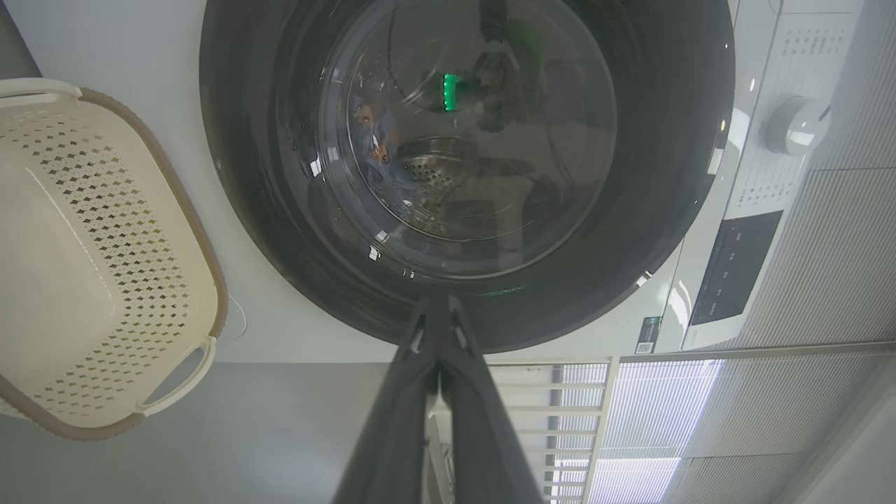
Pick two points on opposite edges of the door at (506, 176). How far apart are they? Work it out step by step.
Real span ≈ 44.8 cm
Endpoints: (218, 176), (705, 176)
Span in the image = 705 − 218 = 487 px
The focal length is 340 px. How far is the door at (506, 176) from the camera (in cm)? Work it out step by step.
Depth = focal length × real span / span in the image = 340 × 44.8 / 487 = 31.3 cm
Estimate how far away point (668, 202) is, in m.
0.307
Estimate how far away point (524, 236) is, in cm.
38.3
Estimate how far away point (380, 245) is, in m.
0.398
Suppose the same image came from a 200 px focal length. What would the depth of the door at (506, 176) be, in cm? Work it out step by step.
Depth = focal length × real span / span in the image = 200 × 44.8 / 487 = 18.4 cm
